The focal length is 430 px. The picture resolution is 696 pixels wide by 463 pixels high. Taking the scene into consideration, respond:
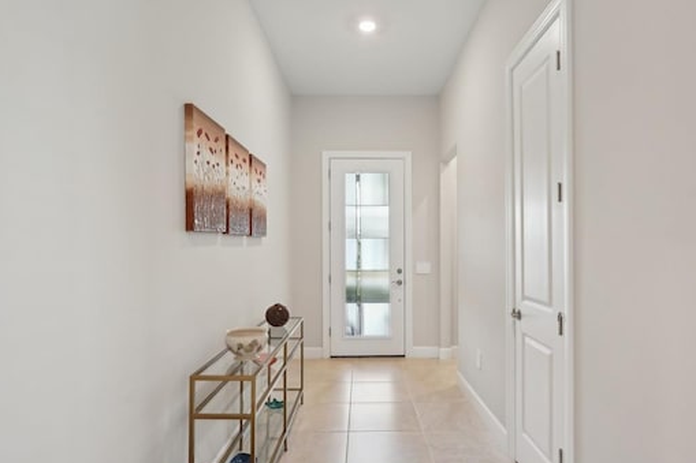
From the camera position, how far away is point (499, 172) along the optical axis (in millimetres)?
2636

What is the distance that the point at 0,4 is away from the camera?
996 millimetres

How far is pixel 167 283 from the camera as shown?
173 centimetres

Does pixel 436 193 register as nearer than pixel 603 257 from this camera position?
No

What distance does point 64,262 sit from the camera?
3.80 ft

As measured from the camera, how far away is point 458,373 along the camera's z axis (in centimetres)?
369

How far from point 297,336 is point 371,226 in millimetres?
1662

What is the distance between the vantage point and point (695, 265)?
3.42 feet

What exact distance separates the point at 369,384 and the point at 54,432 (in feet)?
9.81

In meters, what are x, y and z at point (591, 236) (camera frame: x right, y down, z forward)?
(0.92, 0.02, 1.55)

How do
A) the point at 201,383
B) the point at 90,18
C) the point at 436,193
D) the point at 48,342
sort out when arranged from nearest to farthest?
the point at 48,342 → the point at 90,18 → the point at 201,383 → the point at 436,193

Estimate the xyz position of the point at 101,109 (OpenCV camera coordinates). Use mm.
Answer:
(-722, -357, 1342)

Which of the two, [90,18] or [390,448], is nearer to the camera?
[90,18]

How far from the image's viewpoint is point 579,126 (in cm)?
164

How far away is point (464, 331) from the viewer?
3542 millimetres

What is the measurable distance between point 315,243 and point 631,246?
12.3 feet

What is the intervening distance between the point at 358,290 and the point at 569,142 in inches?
133

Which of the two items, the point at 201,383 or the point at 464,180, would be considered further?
the point at 464,180

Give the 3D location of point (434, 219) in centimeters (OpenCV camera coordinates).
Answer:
(98, -13, 476)

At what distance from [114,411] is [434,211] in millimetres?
3888

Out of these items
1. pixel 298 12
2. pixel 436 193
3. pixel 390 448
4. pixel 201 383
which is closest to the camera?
pixel 201 383

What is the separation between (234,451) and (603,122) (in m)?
2.45

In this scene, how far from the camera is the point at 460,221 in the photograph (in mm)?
3715
